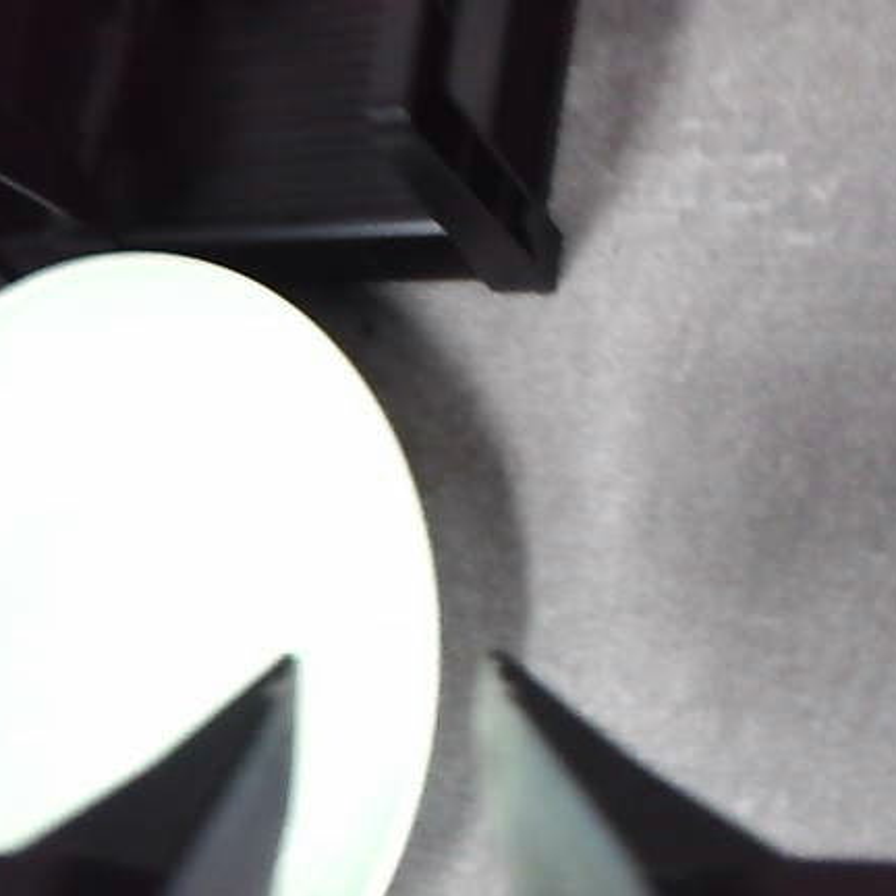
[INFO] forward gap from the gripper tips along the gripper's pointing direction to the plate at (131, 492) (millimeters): 125
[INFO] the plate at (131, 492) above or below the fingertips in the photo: above
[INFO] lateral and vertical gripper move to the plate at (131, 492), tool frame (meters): left: 0.07, down: 0.02
